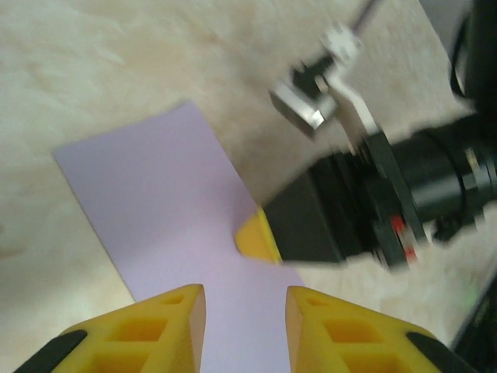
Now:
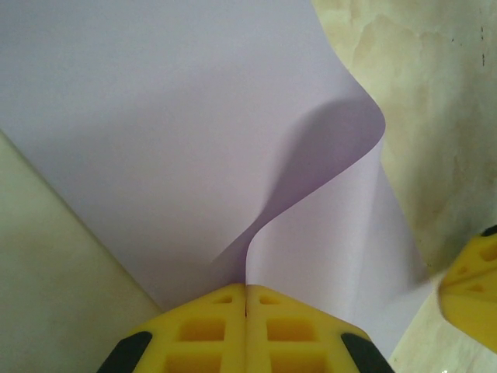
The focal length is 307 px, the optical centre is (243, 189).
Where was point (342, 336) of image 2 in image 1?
on the gripper
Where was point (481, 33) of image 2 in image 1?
[330, 148]
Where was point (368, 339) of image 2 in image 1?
on the gripper
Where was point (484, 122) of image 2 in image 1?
hidden
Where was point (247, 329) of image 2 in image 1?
on the gripper
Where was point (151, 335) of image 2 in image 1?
on the gripper
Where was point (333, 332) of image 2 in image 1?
on the gripper
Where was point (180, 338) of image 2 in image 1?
on the gripper
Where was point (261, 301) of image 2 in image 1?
on the gripper
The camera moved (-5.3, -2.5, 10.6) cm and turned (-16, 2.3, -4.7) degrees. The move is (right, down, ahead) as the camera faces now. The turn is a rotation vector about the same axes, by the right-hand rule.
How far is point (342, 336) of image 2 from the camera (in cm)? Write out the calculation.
In image 1: it moves with the camera, so can't triangulate
Depth ≈ 6.3 cm
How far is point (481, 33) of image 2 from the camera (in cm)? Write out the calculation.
In image 1: (330, 148)
Lens distortion: small
With the camera's turn undone = (330, 148) rotated by (16, -2.3, 4.7) degrees = (330, 64)
Disparity in x = 330 − 481 = -151 px
Pixels from centre = 330 − 243 = 87 px
Depth = (focal length × move right − pixels from centre × move ahead) ÷ disparity = (307 × (-5.3) − 87 × 10.6) ÷ (-151) = (-1627.1 − 922.2) ÷ (-151) = -2549.3 ÷ (-151) = 16.9 cm
